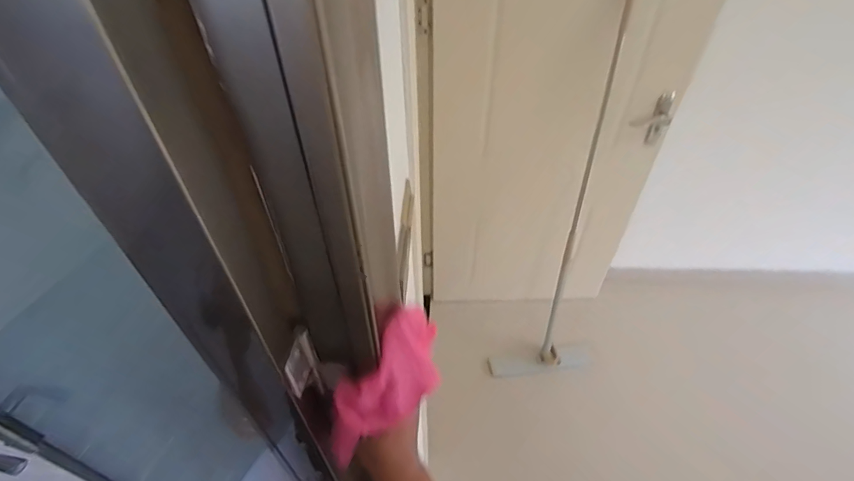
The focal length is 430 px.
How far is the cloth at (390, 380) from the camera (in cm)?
39.6
